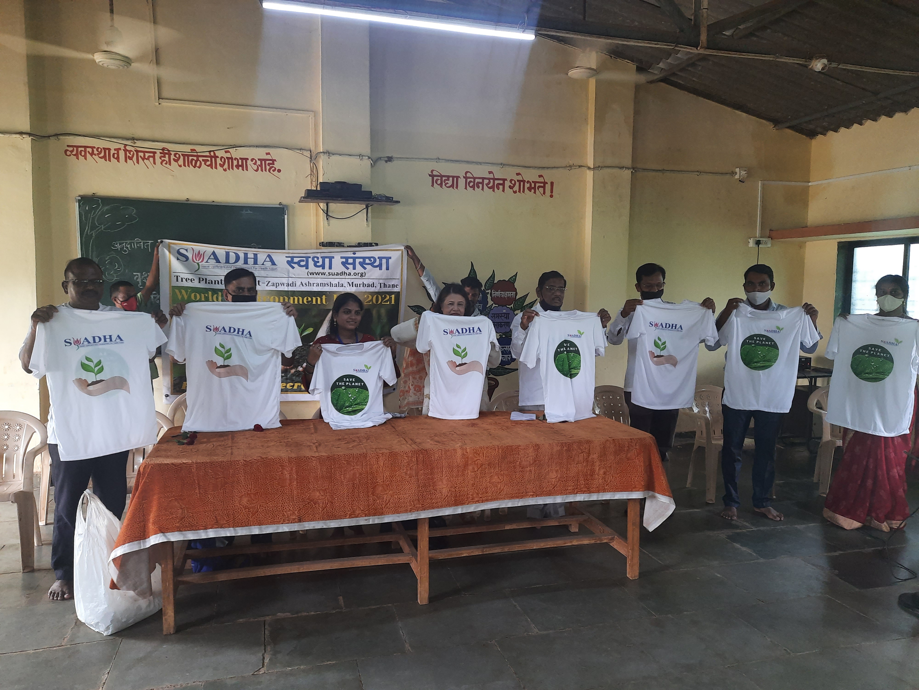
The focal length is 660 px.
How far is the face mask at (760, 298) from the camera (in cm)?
428.8
